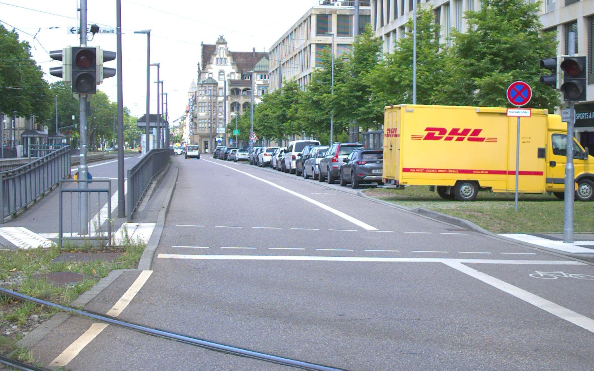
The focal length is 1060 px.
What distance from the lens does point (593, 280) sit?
11.3 metres

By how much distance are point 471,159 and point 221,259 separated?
19.5m

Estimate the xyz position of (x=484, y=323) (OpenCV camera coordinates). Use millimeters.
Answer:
(1533, 1142, 8584)

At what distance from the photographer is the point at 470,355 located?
23.8ft

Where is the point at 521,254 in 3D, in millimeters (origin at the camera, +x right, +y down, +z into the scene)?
(2965, 950, 13886)

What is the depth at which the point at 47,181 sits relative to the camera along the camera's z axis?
81.6 ft

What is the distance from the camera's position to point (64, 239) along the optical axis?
1464 cm

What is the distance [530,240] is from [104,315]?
9049 millimetres

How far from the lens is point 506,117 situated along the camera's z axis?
102 ft

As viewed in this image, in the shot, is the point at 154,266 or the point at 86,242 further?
the point at 86,242

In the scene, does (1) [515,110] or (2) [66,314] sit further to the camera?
(1) [515,110]

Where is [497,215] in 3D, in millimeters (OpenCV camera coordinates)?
(3960, 669, 20777)

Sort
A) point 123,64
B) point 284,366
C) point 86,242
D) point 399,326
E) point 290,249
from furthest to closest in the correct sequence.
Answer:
point 123,64 > point 86,242 > point 290,249 > point 399,326 > point 284,366

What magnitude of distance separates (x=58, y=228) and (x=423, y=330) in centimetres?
951

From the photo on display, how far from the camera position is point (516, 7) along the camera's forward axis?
36429 millimetres

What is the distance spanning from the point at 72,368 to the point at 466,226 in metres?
13.0

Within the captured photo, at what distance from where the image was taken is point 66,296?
9.61 meters

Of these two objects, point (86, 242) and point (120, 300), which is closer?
point (120, 300)

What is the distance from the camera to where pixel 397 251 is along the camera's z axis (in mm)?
13798

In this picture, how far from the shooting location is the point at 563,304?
940cm

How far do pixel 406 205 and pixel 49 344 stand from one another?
17157 millimetres

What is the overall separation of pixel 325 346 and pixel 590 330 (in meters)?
2.22

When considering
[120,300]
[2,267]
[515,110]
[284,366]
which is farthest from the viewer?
[515,110]
